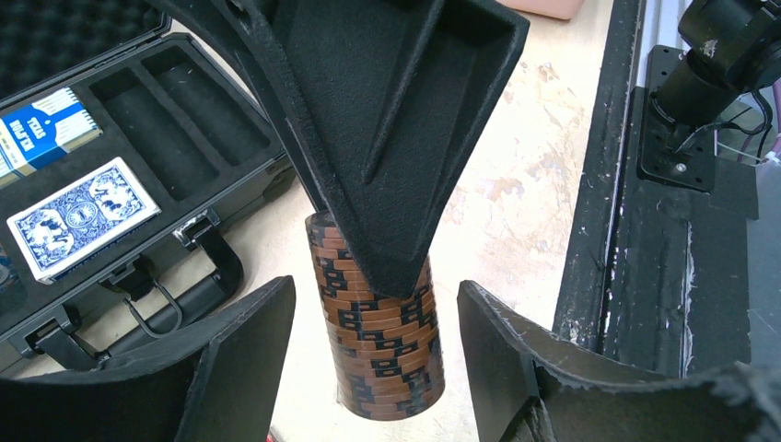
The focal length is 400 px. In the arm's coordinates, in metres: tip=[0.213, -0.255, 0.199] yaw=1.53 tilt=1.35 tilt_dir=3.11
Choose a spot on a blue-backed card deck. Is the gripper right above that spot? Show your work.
Blue-backed card deck: pixel (79, 220)
Where the gripper would land: (375, 288)
Offset right in the image ≈ -0.235 m
Offset up in the image ≈ 0.096 m
Image right, in the arm's axes = (cos(yaw), sin(yaw)) = (cos(1.53), sin(1.53)) = (0.041, 0.999)
Image up, in the arm's axes = (-sin(yaw), cos(yaw)) = (-0.999, 0.041)
Move = offset right × image right + offset up × image up = -0.235 × (0.041, 0.999) + 0.096 × (-0.999, 0.041) = (-0.106, -0.231) m
Goal = tip + move = (0.213, -0.255) + (-0.106, -0.231) = (0.107, -0.486) m
Distance to move = √((-0.106)² + (-0.231)²) = 0.254 m
Lined up (within 0.02 m)? 0.254 ≥ 0.02, so no
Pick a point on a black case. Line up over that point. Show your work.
Black case: pixel (188, 131)
Where the gripper would land: (375, 288)
Offset right in the image ≈ -0.178 m
Offset up in the image ≈ 0.190 m
Image right, in the arm's axes = (cos(yaw), sin(yaw)) = (cos(1.53), sin(1.53)) = (0.041, 0.999)
Image up, in the arm's axes = (-sin(yaw), cos(yaw)) = (-0.999, 0.041)
Move = offset right × image right + offset up × image up = -0.178 × (0.041, 0.999) + 0.190 × (-0.999, 0.041) = (-0.197, -0.170) m
Goal = tip + move = (0.213, -0.255) + (-0.197, -0.170) = (0.016, -0.425) m
Distance to move = √((-0.197)² + (-0.170)²) = 0.260 m
Already lined up (within 0.02 m)? 0.260 ≥ 0.02, so no
